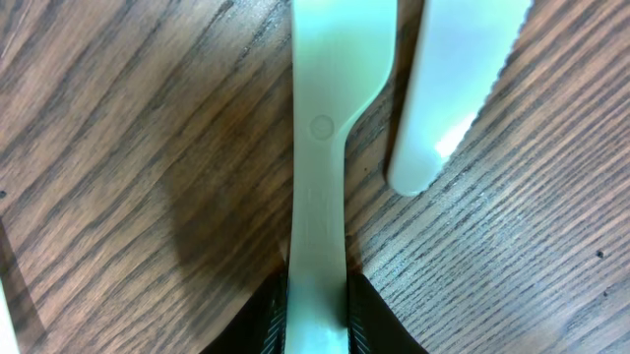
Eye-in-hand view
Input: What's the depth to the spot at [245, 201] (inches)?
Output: 3.4 inches.
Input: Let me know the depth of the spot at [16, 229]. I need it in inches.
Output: 3.5 inches.
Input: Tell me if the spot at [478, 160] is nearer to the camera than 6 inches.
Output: Yes.
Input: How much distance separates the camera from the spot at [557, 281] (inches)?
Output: 3.7 inches.
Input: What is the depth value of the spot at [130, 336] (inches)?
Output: 4.1 inches.
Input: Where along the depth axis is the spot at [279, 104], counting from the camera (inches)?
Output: 3.1 inches.
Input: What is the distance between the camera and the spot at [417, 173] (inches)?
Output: 3.2 inches.
